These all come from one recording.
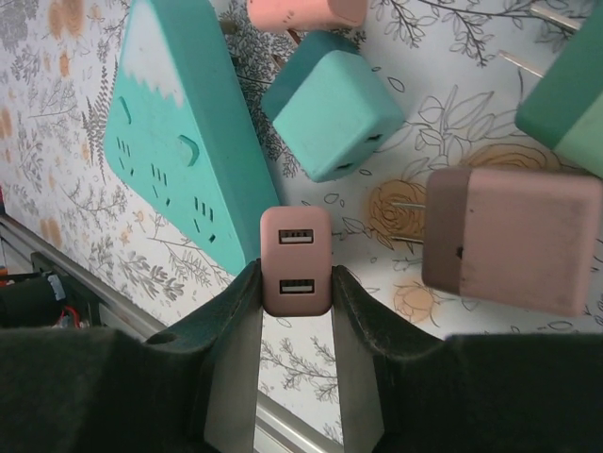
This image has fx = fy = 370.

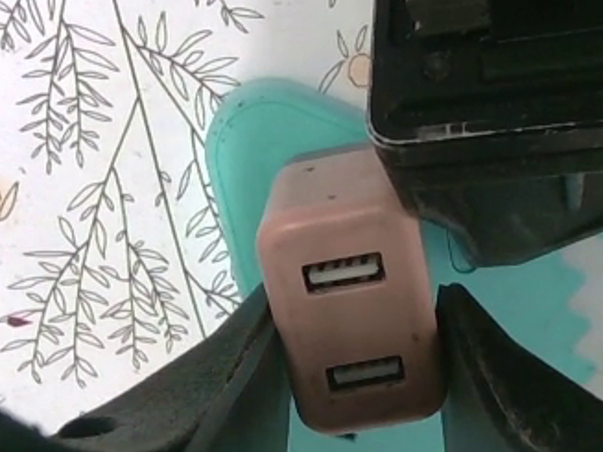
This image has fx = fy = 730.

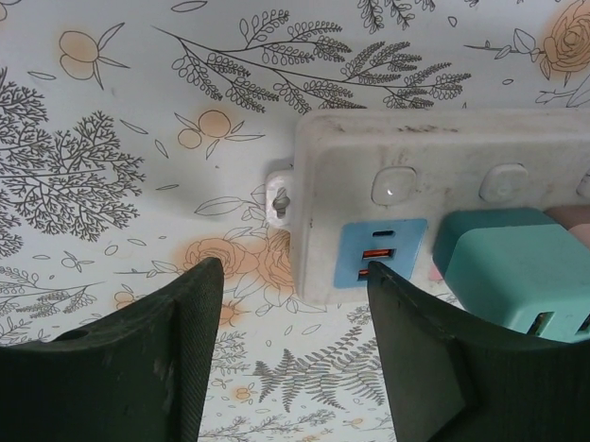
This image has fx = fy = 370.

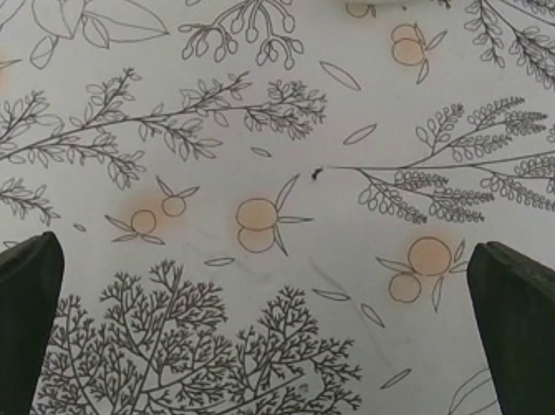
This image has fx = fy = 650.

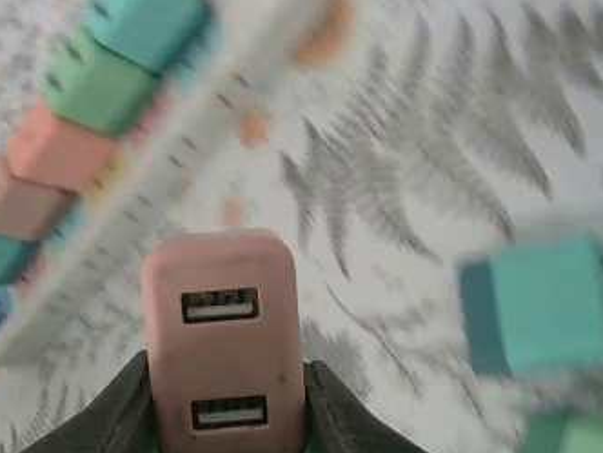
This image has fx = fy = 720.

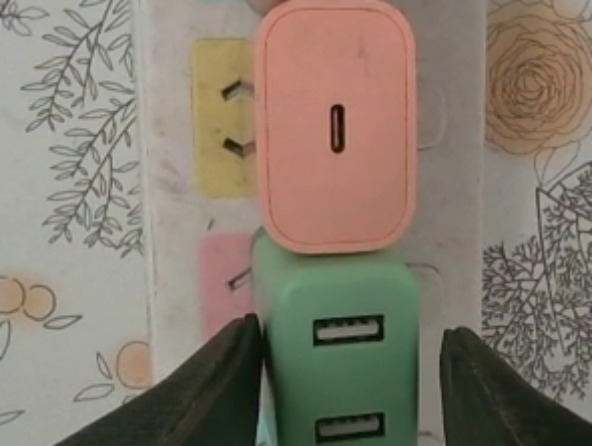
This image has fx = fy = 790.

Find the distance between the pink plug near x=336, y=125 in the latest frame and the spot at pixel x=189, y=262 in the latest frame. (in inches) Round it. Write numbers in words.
two inches

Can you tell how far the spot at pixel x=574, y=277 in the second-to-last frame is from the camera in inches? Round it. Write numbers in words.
nine inches

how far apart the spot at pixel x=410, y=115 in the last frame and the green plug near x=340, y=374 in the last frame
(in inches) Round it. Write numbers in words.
two inches

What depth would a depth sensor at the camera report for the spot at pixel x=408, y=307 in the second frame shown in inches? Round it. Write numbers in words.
five inches

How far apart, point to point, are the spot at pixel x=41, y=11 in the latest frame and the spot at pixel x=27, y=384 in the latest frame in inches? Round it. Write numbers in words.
four inches

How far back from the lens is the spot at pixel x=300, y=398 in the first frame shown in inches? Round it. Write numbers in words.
nine inches

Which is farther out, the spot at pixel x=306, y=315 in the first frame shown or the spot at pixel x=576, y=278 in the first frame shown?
the spot at pixel x=306, y=315 in the first frame shown

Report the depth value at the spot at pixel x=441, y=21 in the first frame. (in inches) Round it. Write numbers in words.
five inches

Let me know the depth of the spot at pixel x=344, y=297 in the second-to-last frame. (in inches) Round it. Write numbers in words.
twelve inches

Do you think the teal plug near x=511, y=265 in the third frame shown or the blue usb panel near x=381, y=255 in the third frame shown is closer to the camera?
the teal plug

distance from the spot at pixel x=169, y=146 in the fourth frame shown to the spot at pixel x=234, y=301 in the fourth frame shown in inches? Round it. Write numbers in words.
two inches

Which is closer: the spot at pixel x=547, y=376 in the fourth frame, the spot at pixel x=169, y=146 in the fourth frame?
the spot at pixel x=547, y=376 in the fourth frame

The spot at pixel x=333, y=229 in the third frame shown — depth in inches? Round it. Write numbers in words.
five inches

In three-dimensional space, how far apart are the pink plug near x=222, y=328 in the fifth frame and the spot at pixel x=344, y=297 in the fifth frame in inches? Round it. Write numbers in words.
eight inches

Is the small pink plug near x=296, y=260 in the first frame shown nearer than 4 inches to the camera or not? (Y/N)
N

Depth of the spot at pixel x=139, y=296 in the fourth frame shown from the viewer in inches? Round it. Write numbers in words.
seven inches

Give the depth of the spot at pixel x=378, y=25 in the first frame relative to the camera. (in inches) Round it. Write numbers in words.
six inches

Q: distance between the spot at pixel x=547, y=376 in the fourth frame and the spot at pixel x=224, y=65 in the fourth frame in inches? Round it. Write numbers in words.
five inches

